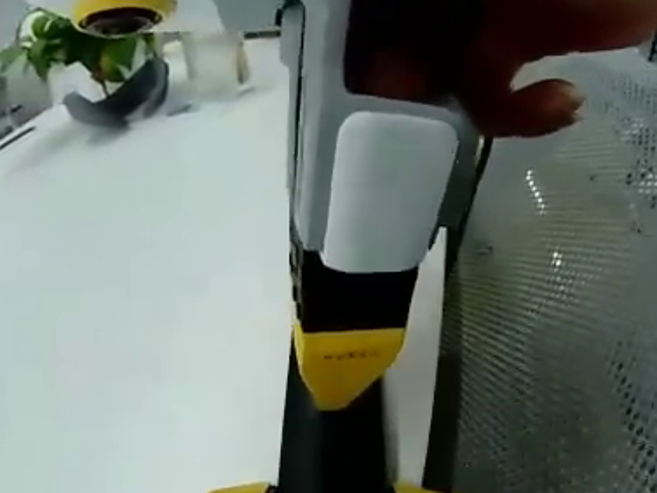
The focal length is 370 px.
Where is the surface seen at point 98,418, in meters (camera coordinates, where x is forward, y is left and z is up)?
(0.135, 0.110, -0.077)

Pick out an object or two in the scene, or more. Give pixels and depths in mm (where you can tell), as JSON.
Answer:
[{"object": "long black remote control", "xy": [331, 455], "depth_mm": 103}, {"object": "glass", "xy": [209, 60]}, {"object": "white table", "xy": [56, 324], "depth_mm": 182}, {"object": "potted plant", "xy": [91, 42], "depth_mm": 426}]

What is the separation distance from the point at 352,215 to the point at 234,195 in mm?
237

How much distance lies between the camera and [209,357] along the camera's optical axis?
16.4cm

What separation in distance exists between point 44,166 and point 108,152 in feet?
0.438

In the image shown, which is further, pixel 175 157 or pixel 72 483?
pixel 175 157

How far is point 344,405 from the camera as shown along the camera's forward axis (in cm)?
10.7

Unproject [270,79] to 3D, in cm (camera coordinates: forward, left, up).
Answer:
(61.0, 10.2, 30.3)

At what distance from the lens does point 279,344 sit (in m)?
0.169

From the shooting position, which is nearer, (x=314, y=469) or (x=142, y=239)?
(x=314, y=469)

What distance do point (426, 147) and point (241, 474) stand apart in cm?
12.9

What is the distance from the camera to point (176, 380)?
0.153 meters

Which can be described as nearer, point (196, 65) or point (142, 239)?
point (142, 239)

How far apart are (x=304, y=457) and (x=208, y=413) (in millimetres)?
57

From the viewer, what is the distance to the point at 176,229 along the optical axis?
0.825 feet

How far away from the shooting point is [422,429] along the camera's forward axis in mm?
130

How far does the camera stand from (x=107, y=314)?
0.616 ft

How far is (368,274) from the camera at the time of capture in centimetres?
7.4
